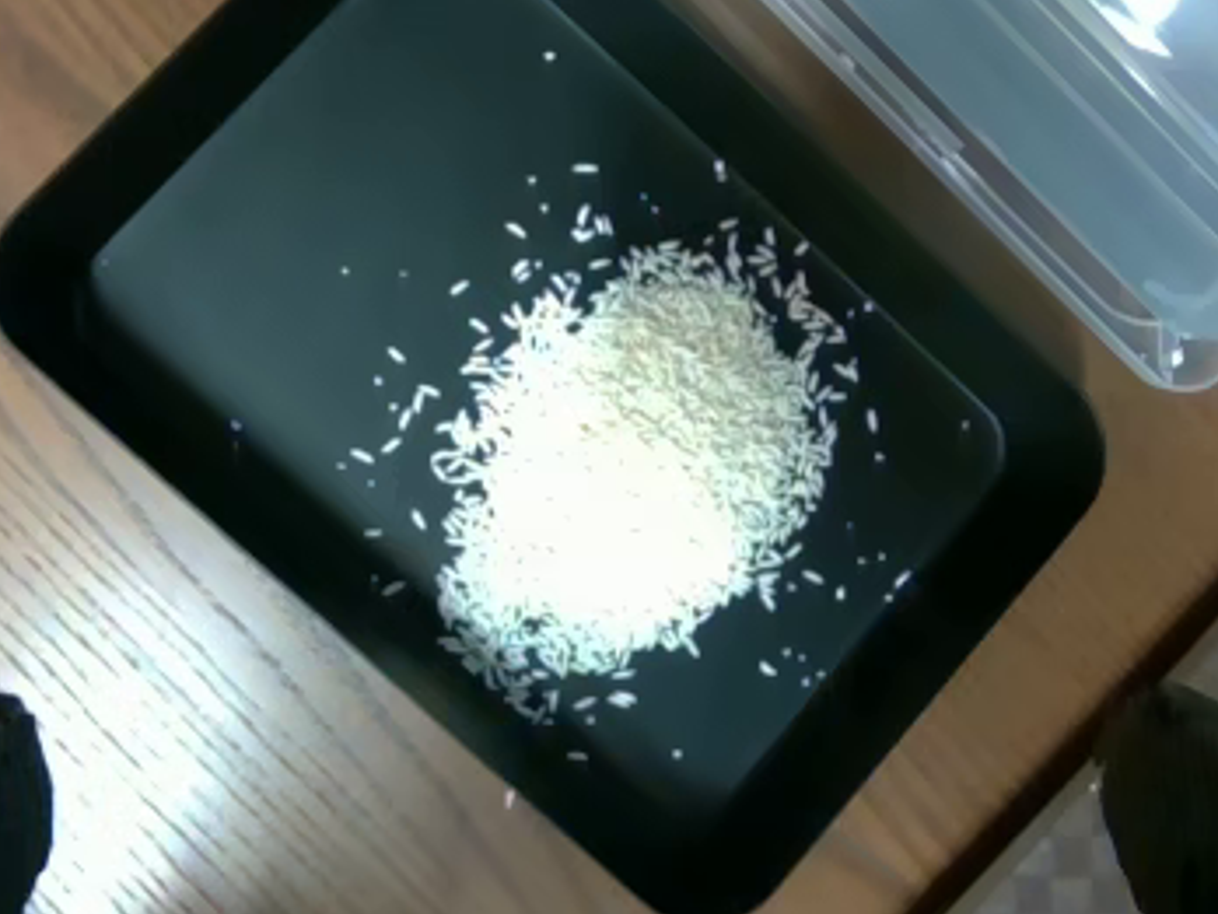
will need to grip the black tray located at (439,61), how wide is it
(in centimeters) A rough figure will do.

20 centimeters.

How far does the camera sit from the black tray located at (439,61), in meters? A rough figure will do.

0.35 meters.

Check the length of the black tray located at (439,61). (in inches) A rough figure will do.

11 inches.

